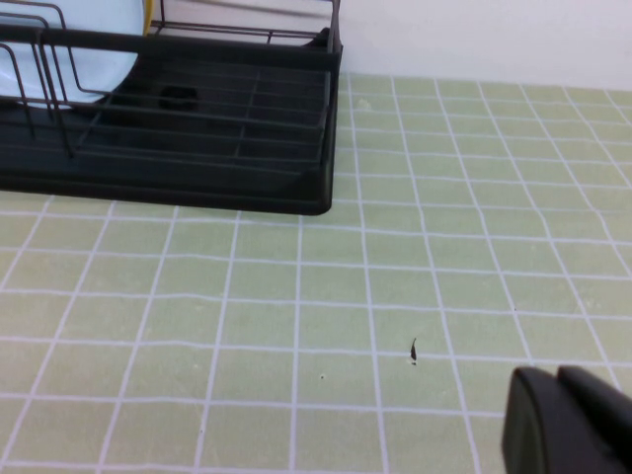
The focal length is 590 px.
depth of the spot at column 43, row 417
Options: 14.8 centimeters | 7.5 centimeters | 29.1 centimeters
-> 29.1 centimeters
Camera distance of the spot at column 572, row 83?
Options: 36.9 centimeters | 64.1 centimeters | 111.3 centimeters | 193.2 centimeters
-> 64.1 centimeters
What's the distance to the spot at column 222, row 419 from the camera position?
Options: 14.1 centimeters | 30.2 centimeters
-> 30.2 centimeters
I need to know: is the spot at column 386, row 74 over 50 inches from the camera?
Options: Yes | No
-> No
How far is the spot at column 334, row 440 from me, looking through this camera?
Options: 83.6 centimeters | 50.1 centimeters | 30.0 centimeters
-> 30.0 centimeters
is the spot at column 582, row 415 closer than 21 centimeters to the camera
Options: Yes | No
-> Yes
